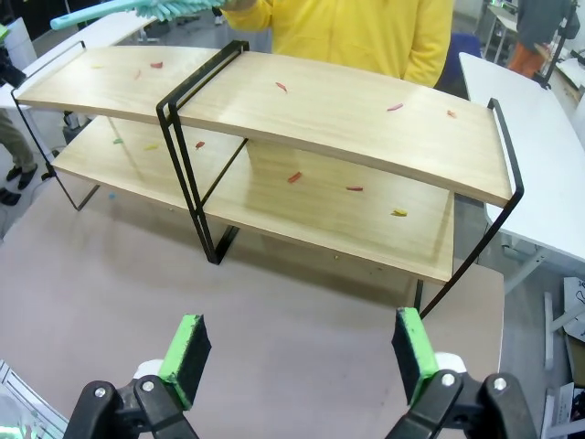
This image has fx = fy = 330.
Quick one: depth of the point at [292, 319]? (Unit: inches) around 22.6in
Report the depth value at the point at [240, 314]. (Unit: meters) around 0.578m
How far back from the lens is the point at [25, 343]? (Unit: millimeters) around 501mm
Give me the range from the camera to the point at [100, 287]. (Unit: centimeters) around 59.3cm
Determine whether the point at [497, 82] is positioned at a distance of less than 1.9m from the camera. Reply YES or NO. YES
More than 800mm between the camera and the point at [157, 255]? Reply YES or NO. NO
